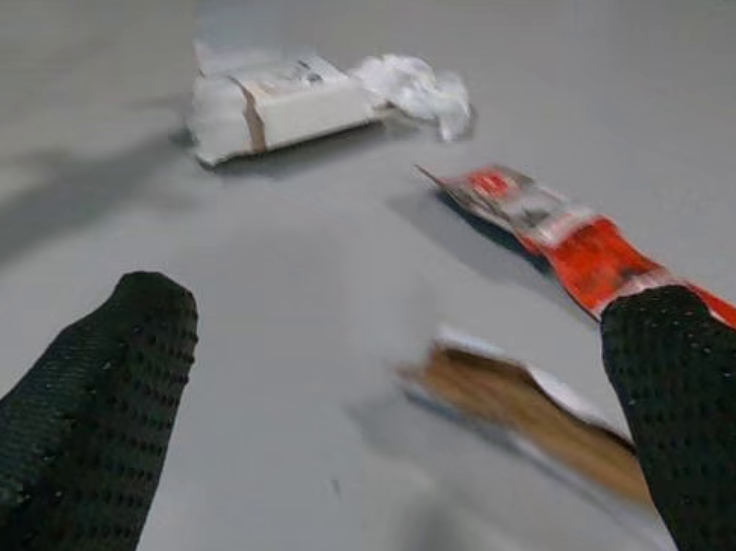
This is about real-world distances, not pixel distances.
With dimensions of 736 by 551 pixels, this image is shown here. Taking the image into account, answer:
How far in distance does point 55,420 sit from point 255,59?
1.176ft

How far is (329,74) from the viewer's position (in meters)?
0.35

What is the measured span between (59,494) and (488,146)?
32.3cm

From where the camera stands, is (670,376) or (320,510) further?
(320,510)

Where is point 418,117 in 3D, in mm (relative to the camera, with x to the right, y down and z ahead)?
(31, -98, 380)

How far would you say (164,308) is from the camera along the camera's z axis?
8.6 centimetres

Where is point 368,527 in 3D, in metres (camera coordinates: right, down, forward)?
(0.000, 0.070, 0.173)

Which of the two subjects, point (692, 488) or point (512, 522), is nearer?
point (692, 488)

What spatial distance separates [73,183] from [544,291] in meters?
0.25

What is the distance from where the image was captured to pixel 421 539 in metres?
0.17

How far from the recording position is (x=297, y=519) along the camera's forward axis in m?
0.17

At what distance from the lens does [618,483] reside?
0.16 m

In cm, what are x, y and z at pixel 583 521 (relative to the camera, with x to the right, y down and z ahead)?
(6.0, 6.9, 17.4)

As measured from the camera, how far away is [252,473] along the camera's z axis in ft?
0.61

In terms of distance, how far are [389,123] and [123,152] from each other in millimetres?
158

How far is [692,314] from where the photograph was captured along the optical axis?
85mm

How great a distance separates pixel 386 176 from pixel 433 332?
0.12m

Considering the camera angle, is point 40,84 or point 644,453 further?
point 40,84

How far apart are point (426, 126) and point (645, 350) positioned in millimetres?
303

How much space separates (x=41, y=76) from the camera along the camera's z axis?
0.45 metres

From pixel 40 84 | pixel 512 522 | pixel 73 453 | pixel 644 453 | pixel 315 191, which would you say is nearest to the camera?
pixel 73 453

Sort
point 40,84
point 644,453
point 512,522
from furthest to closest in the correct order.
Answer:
1. point 40,84
2. point 512,522
3. point 644,453

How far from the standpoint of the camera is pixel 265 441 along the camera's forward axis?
19.6 centimetres
